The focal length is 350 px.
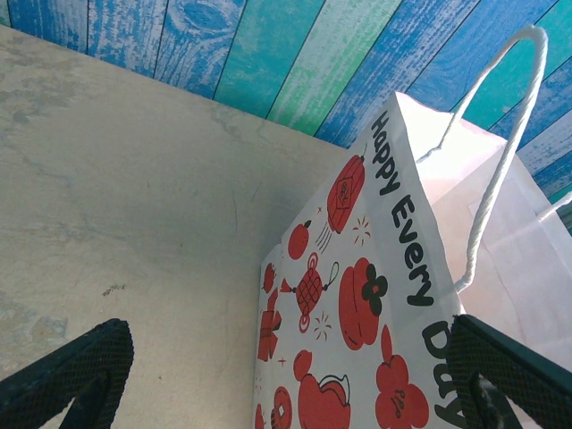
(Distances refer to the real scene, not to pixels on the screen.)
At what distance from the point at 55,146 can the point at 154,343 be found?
25.3 cm

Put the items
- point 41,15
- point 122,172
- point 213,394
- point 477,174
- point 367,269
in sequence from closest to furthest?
point 367,269
point 477,174
point 213,394
point 122,172
point 41,15

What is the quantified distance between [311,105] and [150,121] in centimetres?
26.2

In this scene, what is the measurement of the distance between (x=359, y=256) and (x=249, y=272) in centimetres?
21.5

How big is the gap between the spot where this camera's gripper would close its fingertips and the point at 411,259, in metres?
0.105

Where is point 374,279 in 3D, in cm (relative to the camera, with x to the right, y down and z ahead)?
(5.1, 3.8, 20.5)

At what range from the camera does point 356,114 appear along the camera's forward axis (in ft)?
1.995

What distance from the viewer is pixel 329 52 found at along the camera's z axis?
1.706 ft

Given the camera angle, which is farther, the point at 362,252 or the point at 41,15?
the point at 41,15

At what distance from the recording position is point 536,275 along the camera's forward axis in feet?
0.740

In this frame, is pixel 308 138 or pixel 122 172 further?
pixel 308 138

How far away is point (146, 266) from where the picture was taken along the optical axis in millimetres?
366

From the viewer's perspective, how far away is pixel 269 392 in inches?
11.79

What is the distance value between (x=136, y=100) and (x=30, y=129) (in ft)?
0.453

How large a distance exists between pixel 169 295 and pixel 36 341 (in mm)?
116

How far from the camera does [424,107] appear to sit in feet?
0.805

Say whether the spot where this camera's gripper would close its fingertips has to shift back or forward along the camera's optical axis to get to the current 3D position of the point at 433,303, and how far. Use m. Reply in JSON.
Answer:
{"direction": "forward", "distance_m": 0.064}

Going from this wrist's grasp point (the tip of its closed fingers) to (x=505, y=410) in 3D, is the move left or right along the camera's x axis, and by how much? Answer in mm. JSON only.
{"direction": "right", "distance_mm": 49}

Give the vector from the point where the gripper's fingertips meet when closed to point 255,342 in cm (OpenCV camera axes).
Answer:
(-3.5, 10.3, 27.7)

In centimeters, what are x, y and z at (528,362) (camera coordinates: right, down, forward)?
(4.6, 2.8, 6.6)

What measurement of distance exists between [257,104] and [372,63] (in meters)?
0.193

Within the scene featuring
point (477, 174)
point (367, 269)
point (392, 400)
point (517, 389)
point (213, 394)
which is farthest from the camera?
point (213, 394)

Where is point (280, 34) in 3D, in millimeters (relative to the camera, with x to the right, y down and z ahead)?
(-11, -259, 498)

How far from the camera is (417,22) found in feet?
1.601

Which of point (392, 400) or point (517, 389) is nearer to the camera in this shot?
point (517, 389)

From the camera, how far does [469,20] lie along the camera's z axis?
0.485 metres

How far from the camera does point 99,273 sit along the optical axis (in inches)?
13.48
